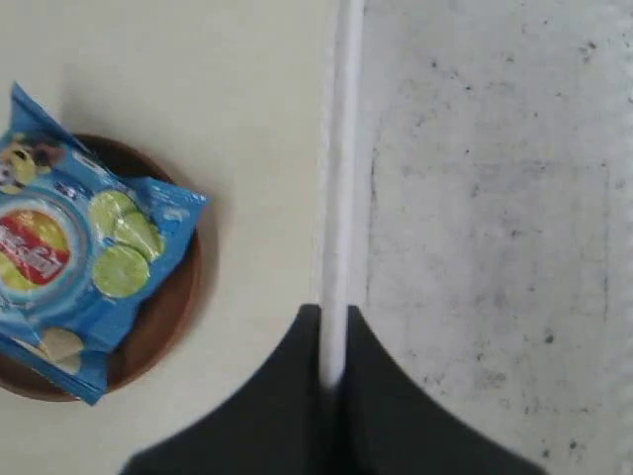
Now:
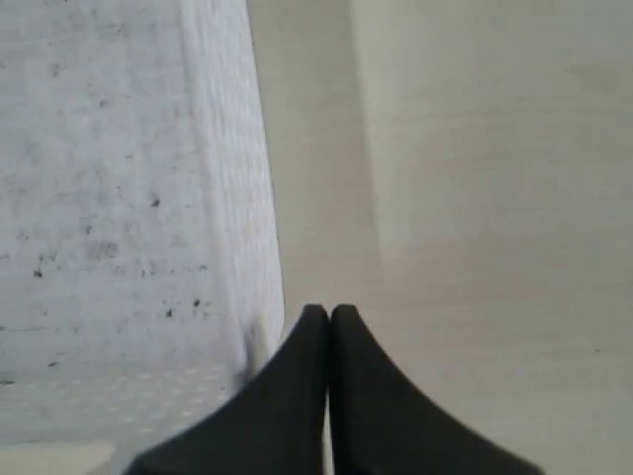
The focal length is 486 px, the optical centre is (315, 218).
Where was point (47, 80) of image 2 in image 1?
out of view
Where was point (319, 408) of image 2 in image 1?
on the gripper
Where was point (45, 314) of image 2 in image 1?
out of view
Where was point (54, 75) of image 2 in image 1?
out of view
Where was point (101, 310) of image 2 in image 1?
out of view
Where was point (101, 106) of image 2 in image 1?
out of view
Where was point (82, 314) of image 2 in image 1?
out of view
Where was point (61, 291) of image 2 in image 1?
out of view
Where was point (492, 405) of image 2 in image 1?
out of view
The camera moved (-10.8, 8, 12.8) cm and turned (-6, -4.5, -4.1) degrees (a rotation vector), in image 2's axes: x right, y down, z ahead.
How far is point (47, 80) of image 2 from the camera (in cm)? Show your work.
In image 1: out of view, so can't triangulate
Estimated depth ≈ 18.4 cm
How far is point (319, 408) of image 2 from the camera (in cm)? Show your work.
In image 1: it moves with the camera, so can't triangulate
Estimated depth ≈ 7.7 cm
